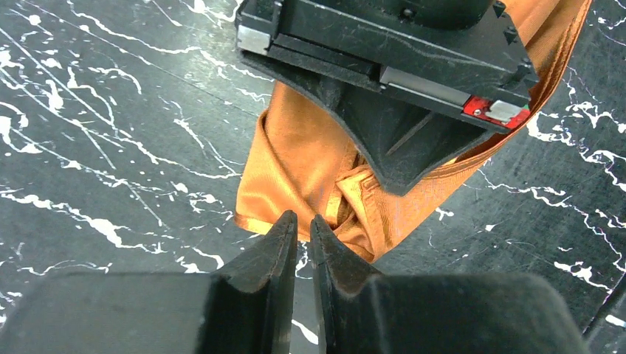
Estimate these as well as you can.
Q: Are my finger tips less than 3 centimetres off from the cloth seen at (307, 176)?
A: No
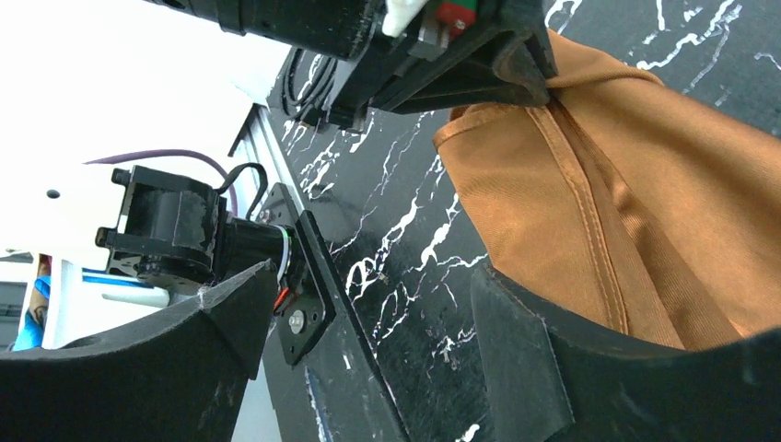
Q: Are my finger tips less than 5 centimetres off from the cloth seen at (616, 183)?
A: No
